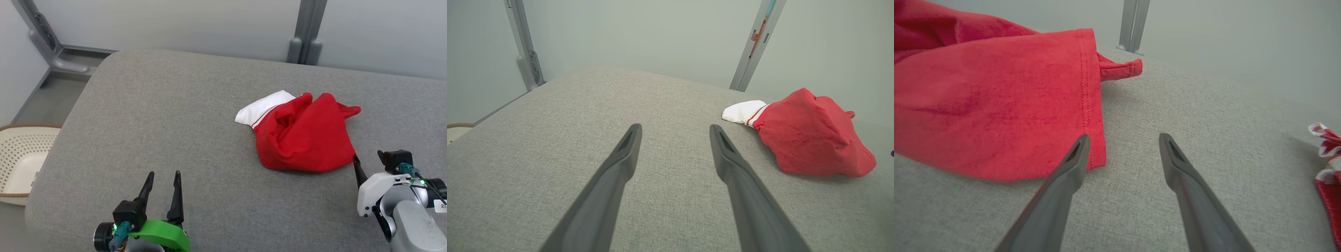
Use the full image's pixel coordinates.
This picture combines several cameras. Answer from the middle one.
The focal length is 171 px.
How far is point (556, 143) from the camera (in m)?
0.23
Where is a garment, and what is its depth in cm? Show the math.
Location: (810, 136)
Edge pixels: (797, 173), (801, 88)
Size in pixels = √((801 - 797)² + (173 - 88)²) = 85 px
Real size ≈ 11.8 cm
Distance from the camera = focal length · real size / size in pixels = 171 · 11.8 / 85 = 23.7 cm
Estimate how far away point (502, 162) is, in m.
0.20
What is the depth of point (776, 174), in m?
0.24
